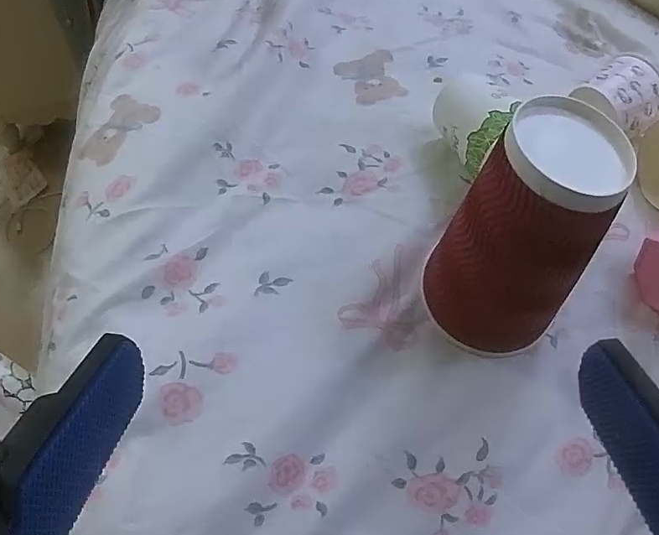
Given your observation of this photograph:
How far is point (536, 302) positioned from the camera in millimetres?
235

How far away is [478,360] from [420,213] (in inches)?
4.04

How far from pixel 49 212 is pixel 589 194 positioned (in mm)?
967

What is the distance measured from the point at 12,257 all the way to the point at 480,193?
92.7 cm

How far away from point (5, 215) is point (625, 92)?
1052 millimetres

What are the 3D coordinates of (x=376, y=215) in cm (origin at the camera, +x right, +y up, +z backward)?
(3.0, 3.3, -32.3)

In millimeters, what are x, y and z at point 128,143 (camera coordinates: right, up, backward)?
(-137, 80, -324)

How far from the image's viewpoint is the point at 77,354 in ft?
0.806

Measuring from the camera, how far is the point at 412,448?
0.245m

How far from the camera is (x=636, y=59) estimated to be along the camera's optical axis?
33.6 cm

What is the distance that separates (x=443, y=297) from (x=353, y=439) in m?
0.088

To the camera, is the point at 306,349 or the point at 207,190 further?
the point at 207,190

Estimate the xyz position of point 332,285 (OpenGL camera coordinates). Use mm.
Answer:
(2, -10, -293)

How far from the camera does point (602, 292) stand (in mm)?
299

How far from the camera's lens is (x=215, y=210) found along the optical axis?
31.5cm

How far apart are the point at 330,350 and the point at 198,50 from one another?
271 millimetres

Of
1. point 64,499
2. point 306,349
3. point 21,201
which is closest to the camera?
point 64,499

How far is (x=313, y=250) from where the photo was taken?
1.005 ft

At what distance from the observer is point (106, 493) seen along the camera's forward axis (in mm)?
201

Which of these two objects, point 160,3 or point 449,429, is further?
point 160,3

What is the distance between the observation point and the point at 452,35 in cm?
43.2

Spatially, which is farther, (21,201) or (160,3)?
(21,201)

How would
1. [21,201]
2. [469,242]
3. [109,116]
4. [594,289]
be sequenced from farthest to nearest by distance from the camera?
1. [21,201]
2. [109,116]
3. [594,289]
4. [469,242]
